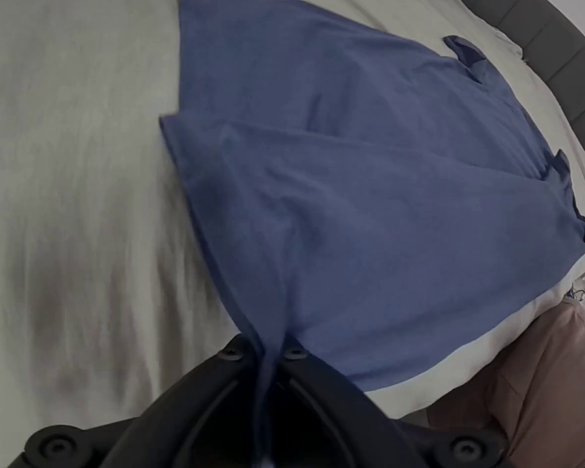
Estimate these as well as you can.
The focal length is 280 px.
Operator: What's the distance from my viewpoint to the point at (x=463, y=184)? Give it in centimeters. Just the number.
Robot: 22.4
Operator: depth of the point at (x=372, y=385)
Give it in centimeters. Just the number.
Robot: 15.1
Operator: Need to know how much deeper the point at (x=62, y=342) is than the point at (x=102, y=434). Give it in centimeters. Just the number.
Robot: 4.2
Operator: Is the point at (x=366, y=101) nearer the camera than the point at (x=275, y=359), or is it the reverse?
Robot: point at (x=275, y=359)
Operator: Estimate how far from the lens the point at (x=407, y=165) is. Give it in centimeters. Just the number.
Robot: 20.1
